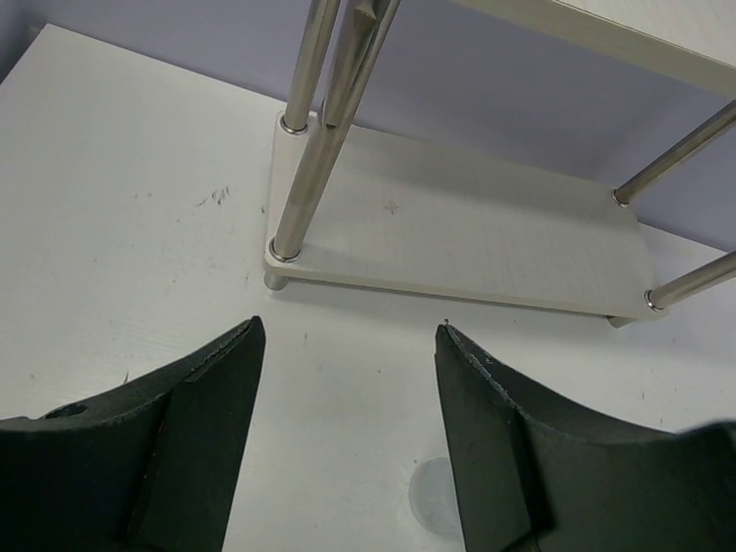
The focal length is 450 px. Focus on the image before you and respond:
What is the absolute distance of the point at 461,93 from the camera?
1.834 ft

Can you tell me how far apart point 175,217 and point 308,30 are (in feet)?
0.753

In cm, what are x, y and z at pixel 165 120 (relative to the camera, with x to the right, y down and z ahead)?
(-23.4, -18.5, 52.0)

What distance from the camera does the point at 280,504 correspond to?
1.271ft

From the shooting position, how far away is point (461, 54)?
51.4 cm

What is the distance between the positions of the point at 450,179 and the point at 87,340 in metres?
0.412

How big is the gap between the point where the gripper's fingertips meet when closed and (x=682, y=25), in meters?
0.246

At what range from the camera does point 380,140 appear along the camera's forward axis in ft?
1.727

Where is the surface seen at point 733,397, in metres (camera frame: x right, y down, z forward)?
(0.514, 0.166, 0.623)

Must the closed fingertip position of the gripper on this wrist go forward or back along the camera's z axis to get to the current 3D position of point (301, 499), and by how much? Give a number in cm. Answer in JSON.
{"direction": "forward", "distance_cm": 24.6}

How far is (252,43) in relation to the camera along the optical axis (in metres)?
0.528

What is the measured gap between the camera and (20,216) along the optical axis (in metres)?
0.423

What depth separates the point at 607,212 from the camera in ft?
1.992

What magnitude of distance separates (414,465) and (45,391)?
1.093ft

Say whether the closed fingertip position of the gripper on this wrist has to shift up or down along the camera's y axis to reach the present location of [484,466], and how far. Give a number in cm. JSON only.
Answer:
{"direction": "down", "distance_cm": 2.0}

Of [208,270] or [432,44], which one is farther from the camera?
[432,44]

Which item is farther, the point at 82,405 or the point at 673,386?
the point at 673,386

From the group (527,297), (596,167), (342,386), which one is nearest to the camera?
(342,386)

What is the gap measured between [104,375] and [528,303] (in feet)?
1.411

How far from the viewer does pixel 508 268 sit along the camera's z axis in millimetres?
504

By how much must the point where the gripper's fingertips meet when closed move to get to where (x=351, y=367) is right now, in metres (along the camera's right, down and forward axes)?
(-0.009, 0.073, 0.314)

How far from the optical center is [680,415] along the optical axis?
1.895 feet

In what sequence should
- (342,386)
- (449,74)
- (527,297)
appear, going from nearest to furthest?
(342,386), (527,297), (449,74)

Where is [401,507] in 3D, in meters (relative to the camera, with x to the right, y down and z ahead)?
(0.033, 0.214, 0.419)

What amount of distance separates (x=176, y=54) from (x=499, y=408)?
0.614 meters

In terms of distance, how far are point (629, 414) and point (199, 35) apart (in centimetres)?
69.3

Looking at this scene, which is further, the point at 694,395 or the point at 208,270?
the point at 694,395
